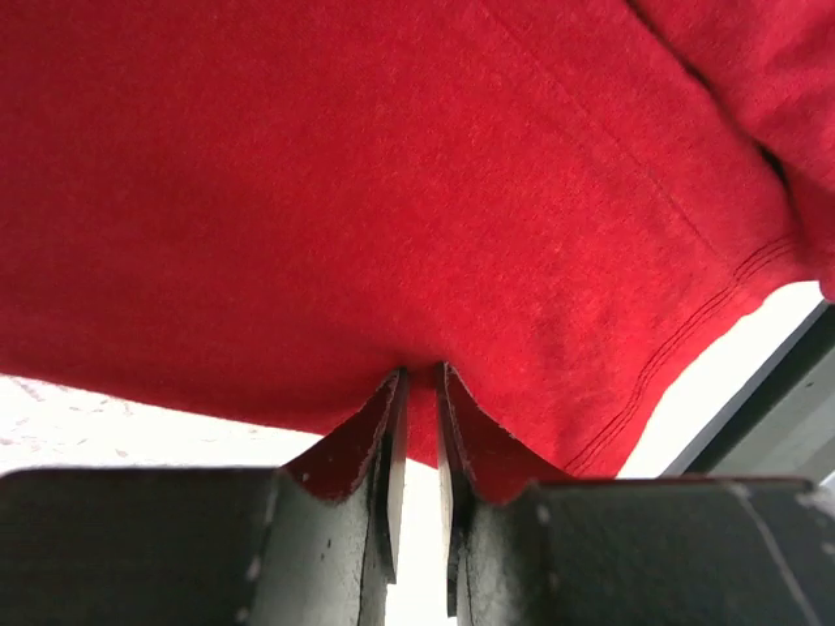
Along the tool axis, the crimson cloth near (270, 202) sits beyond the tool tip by 0.8 cm.
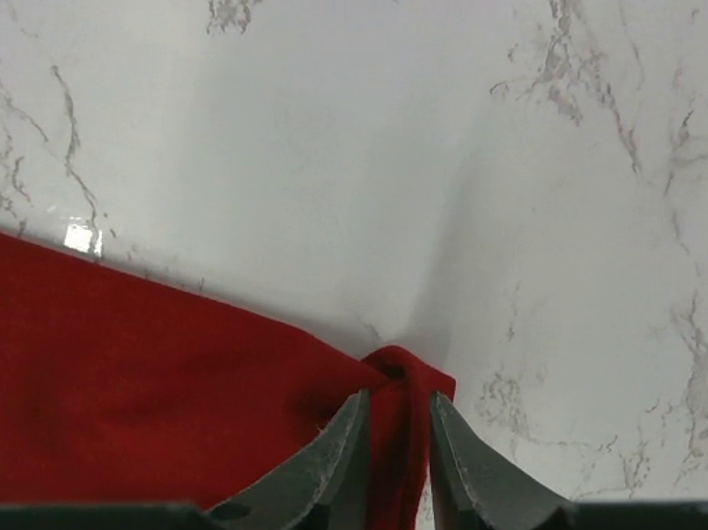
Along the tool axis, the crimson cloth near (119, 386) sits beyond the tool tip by 1.8 cm.
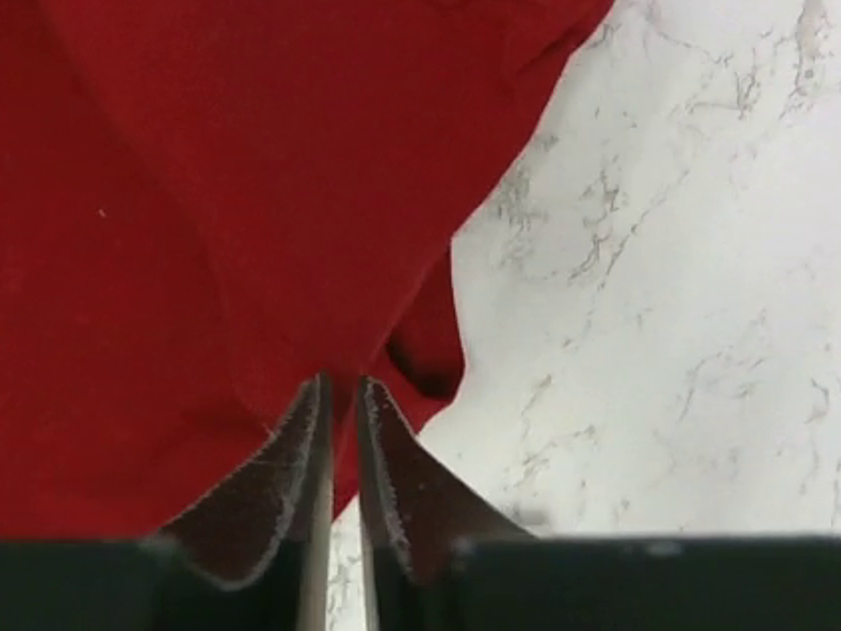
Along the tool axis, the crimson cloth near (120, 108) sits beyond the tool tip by 14.8 cm.
